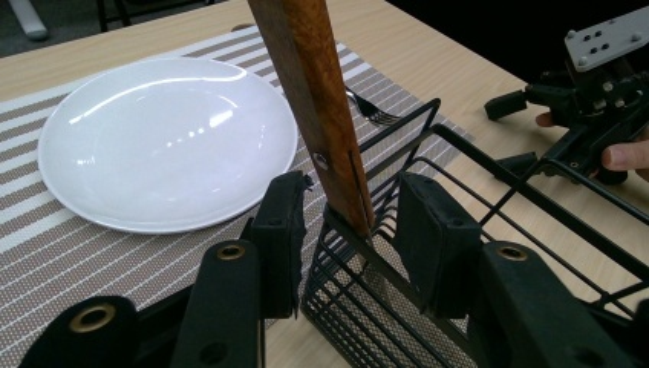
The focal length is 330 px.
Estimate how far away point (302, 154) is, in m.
0.308
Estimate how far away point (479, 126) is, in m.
0.376
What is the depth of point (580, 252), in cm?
28.8
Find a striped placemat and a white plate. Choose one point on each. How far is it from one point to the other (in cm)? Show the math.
Striped placemat: at (71, 259), depth ≈ 22.0 cm
White plate: at (167, 141), depth ≈ 28.7 cm
Offset across the image ≈ 9.4 cm
Depth offset = 28.7 - 22.0 = 6.7 cm
Straight-line distance = √(offset across the image² + depth offset²) = √(9.4² + 6.7²) = 11.5 cm
